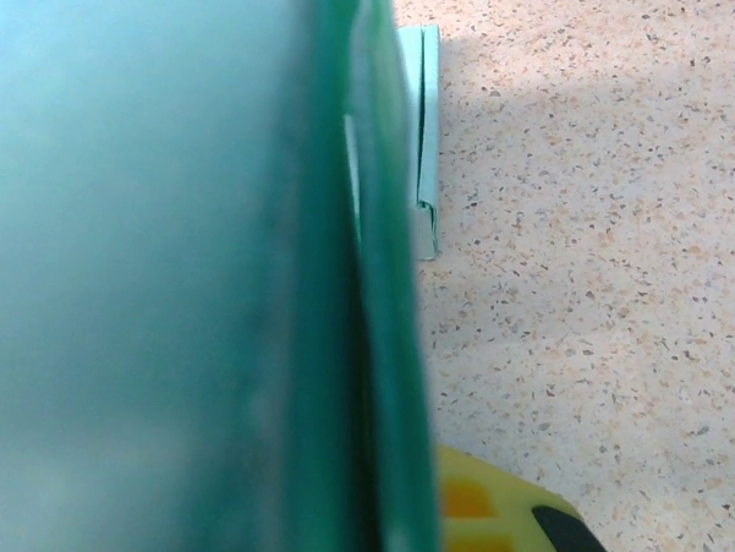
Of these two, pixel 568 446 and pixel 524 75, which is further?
pixel 524 75

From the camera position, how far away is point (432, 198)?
18.3cm

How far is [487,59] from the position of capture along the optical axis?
263mm

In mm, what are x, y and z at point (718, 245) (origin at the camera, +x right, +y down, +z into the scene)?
(143, -12, 195)

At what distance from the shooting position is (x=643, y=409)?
175 millimetres

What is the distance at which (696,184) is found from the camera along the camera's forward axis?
0.208m

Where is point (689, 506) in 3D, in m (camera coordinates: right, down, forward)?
(0.108, 0.077, 0.160)

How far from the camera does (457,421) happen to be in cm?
18.6

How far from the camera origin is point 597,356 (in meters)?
0.186

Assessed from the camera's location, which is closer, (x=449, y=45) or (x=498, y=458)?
(x=498, y=458)

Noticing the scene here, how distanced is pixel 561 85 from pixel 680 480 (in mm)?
187

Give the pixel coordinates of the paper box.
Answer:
(165, 285)

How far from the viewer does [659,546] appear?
157 millimetres

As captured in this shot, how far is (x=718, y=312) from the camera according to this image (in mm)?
184

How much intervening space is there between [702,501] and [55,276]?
30.7cm

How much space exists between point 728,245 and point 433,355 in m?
0.128

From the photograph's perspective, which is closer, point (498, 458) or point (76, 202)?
point (498, 458)
